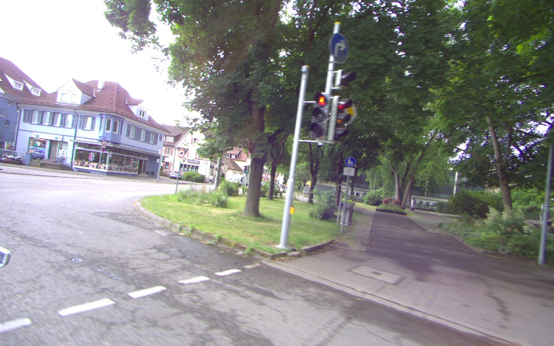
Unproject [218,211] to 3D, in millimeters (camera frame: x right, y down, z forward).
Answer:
(-2736, 1336, 13008)

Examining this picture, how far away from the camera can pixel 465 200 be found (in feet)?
117

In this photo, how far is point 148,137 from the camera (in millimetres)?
40528

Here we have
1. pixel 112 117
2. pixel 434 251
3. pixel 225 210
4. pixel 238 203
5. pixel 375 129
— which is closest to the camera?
pixel 434 251

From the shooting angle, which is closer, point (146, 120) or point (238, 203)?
point (238, 203)

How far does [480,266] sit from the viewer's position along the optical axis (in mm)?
8045

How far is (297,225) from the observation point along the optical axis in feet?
36.2

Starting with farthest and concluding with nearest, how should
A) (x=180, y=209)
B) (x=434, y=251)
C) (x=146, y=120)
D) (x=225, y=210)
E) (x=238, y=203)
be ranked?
(x=146, y=120), (x=238, y=203), (x=225, y=210), (x=180, y=209), (x=434, y=251)

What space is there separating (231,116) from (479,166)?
22.3m

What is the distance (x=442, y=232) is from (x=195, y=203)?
13.9m

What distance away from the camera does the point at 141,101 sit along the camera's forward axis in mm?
38694

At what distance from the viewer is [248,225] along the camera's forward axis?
9.12 metres

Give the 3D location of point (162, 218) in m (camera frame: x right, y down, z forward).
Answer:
(-3.45, 1.07, 8.45)

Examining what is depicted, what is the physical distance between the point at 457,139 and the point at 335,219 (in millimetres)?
14787

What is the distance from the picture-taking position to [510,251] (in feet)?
33.1

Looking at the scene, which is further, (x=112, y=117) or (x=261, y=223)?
(x=112, y=117)

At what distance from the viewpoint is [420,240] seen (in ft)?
39.0

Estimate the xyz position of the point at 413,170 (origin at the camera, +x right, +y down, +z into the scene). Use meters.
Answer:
(17.19, -1.26, 36.26)

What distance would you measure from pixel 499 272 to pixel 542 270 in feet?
7.69

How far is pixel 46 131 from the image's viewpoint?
1379 inches

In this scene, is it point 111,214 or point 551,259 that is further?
point 551,259

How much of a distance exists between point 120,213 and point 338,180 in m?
16.8

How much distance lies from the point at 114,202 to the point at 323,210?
9390mm
